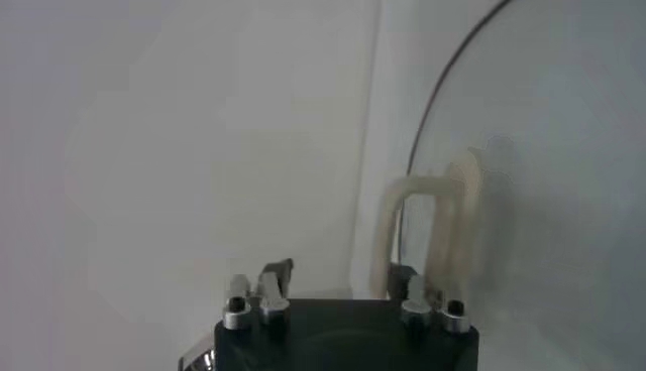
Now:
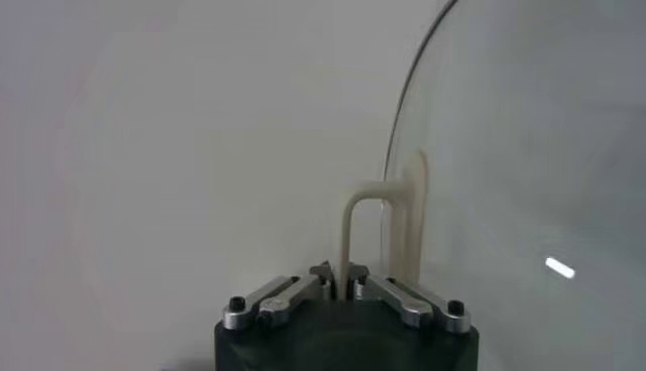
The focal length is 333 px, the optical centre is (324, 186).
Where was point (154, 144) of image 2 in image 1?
[73, 185]
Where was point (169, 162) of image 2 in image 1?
[89, 204]
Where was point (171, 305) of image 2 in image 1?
[94, 356]
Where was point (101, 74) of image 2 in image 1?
[11, 114]
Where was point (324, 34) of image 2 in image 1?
[245, 76]
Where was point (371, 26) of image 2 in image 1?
[291, 68]
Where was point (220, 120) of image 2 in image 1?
[142, 160]
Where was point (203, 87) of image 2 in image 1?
[123, 127]
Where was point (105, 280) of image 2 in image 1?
[17, 333]
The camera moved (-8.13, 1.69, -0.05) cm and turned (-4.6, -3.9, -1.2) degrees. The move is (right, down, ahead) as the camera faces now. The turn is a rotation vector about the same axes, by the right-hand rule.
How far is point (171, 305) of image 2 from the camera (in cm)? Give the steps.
Match in image 1: (94, 356)
Lens distortion: small
Without the rotation = (94, 356) rotated by (4.6, 3.9, 1.2) degrees = (130, 313)
Shift in x = 130 - 171 = -41 px
Pixels from centre = 130 - 324 = -194 px
Depth = (focal length × move right - pixels from centre × move ahead) / shift = (333 × (-8.13) - (-194) × (-0.05)) / (-41) = (-2707.29 - 9.7) / (-41) = -2716.99 / (-41) = 66.3 cm
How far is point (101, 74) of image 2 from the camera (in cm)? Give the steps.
Match in image 1: (11, 114)
Lens distortion: small
Without the rotation = (11, 114) rotated by (4.6, 3.9, 1.2) degrees = (47, 84)
Shift in x = 47 - 101 = -54 px
Pixels from centre = 47 - 324 = -277 px
Depth = (focal length × move right - pixels from centre × move ahead) / shift = (333 × (-8.13) - (-277) × (-0.05)) / (-54) = (-2707.29 - 13.85) / (-54) = -2721.14 / (-54) = 50.4 cm
